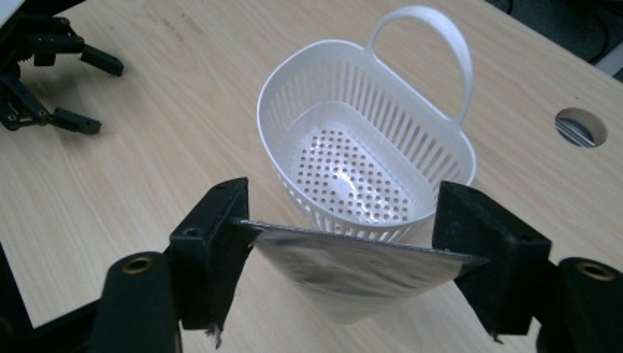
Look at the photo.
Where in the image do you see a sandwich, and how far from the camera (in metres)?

not visible

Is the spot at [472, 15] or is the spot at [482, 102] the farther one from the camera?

spot at [472, 15]

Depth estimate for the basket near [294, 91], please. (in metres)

0.28

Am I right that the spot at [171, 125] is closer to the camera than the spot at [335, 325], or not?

nope

